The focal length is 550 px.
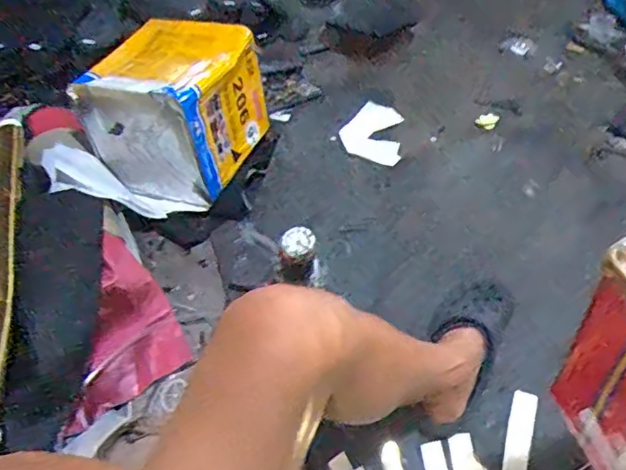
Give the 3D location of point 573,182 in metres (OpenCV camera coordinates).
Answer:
(0.526, -0.105, 1.120)

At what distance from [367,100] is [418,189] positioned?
245 mm

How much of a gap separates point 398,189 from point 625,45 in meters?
0.654

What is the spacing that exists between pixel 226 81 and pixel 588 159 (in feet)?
2.457

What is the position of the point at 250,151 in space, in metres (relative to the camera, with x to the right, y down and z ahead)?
(-0.121, -0.160, 1.070)

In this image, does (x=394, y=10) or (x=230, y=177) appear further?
(x=394, y=10)

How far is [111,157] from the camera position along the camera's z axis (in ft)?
3.293

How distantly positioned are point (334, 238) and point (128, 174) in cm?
40.3

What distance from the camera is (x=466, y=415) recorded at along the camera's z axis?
0.775 metres

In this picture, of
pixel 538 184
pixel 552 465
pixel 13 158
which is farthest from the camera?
pixel 538 184

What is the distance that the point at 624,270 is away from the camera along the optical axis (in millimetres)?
384

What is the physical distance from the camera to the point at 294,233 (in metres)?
0.794

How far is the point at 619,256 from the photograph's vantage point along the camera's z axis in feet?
1.271

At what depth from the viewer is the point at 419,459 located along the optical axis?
0.758m

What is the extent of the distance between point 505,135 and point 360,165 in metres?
0.342

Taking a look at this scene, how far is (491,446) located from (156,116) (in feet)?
2.378

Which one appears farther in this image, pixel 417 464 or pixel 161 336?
pixel 161 336

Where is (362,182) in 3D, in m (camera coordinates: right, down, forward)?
(0.096, -0.103, 1.076)

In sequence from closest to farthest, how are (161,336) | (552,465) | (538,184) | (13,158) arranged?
1. (552,465)
2. (161,336)
3. (13,158)
4. (538,184)

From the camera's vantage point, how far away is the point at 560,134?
45.89 inches

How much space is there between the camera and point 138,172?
1.012 metres

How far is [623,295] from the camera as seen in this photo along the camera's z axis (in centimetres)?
39.1
